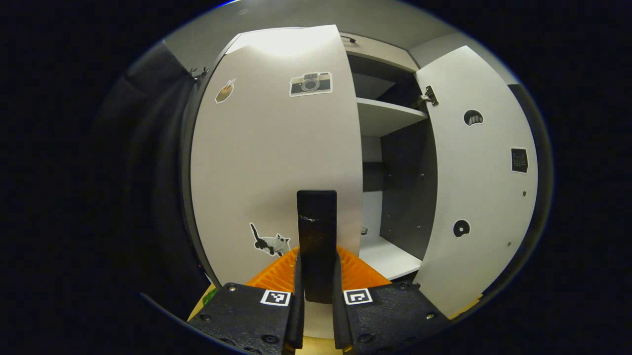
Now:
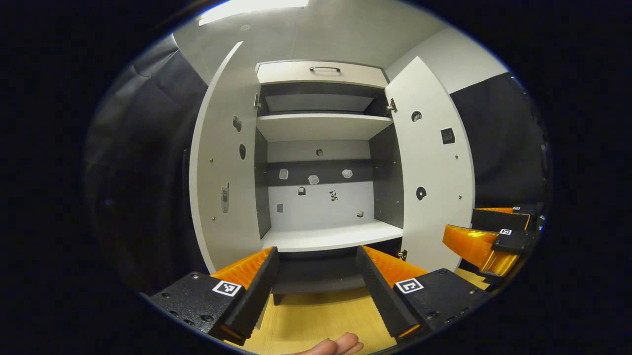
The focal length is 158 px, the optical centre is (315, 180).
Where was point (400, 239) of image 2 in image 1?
[414, 273]
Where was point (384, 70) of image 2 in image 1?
[409, 51]
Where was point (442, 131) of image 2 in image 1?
[513, 151]
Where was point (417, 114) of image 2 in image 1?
[475, 115]
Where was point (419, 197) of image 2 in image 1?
[458, 233]
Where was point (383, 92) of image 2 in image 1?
[414, 77]
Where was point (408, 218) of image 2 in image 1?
[433, 252]
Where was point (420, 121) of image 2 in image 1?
[479, 126]
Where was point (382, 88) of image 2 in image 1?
[412, 72]
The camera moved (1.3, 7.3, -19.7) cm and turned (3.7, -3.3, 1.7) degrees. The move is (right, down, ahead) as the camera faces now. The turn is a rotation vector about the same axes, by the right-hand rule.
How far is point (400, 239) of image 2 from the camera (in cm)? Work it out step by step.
Match in image 1: (414, 273)
Lens distortion: too large to triangulate
Depth ≈ 47.3 cm
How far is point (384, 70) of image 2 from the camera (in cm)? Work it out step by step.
Match in image 1: (409, 51)
Lens distortion: too large to triangulate
Depth ≈ 47.5 cm
